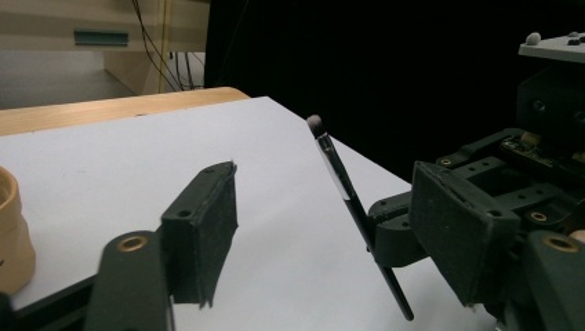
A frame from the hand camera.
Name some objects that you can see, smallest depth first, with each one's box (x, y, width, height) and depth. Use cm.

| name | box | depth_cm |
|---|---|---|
| beige cup | [0, 167, 36, 128] | 19.0 |
| white paper sheet | [0, 98, 495, 233] | 30.1 |

